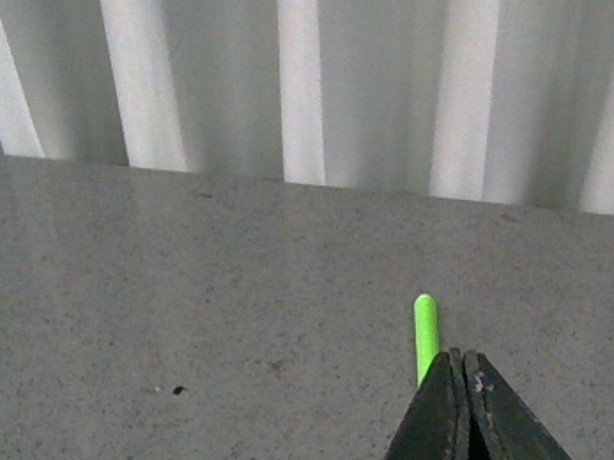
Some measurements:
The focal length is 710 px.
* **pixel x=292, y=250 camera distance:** 59.5 cm.
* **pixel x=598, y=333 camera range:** 49.4 cm.
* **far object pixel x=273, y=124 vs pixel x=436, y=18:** Pixel x=273, y=124.
